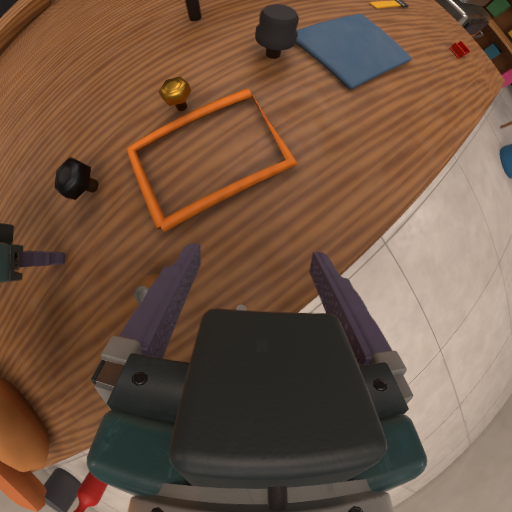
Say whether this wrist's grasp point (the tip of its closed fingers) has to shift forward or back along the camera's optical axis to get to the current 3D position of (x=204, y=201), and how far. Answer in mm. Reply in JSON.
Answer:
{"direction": "forward", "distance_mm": 96}

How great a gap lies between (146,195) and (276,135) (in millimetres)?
179

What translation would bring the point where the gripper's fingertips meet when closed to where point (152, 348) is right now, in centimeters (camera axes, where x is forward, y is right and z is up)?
(-9.2, -3.9, -3.3)

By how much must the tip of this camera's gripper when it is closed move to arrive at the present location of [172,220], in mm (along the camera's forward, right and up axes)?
(95, -100, 44)

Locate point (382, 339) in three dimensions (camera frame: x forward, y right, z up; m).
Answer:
(0.085, 0.054, -0.035)

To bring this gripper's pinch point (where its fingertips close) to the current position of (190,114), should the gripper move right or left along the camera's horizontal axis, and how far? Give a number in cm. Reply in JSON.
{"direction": "left", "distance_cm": 8.6}

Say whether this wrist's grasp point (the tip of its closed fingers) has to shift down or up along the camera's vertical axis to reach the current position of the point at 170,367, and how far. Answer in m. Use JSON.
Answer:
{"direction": "down", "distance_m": 0.029}

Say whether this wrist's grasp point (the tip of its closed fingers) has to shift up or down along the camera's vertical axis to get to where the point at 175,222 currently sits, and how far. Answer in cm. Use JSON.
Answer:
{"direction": "up", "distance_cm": 4.2}

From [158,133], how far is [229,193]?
0.426 feet

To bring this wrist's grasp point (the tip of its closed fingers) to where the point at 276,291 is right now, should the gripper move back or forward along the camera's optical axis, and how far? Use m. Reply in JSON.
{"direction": "forward", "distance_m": 0.122}

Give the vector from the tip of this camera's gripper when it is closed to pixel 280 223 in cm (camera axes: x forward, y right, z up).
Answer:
(11.7, 3.0, 4.2)

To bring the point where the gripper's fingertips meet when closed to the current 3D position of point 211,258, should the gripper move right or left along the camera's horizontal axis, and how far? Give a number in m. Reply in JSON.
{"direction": "left", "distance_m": 0.055}

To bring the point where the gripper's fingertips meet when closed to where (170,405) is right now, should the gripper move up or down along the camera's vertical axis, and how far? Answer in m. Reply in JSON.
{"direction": "down", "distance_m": 0.035}

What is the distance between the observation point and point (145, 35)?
255mm

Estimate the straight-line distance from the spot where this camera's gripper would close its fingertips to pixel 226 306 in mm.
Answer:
140

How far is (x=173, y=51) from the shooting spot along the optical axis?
262 millimetres

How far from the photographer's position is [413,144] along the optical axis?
289 millimetres

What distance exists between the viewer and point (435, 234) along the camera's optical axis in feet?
3.891

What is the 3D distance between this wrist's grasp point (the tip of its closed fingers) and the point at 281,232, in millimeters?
126

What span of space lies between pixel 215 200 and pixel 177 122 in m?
0.122
